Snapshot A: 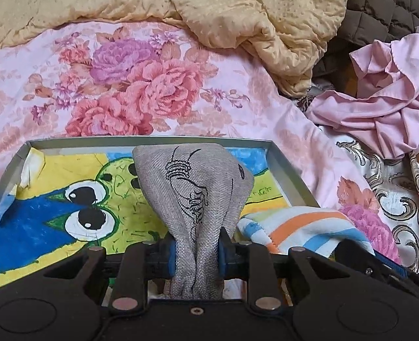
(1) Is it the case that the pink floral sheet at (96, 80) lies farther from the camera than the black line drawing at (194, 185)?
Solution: yes
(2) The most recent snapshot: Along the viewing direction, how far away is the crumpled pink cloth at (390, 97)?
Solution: 13.2 inches
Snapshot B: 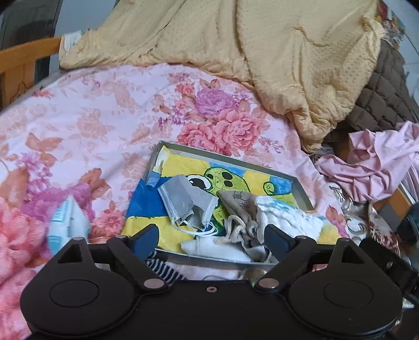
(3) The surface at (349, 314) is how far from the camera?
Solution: 1.5 inches
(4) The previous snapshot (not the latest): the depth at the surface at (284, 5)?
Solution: 19.8 inches
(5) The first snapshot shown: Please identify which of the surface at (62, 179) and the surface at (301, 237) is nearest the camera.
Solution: the surface at (301, 237)
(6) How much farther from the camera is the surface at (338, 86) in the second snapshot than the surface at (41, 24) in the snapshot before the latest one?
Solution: 7.0 inches
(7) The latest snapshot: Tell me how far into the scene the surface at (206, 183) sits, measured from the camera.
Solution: 15.7 inches
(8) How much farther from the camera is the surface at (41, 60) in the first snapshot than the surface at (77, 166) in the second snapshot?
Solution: 4.3 inches
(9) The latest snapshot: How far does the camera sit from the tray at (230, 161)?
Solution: 17.7 inches
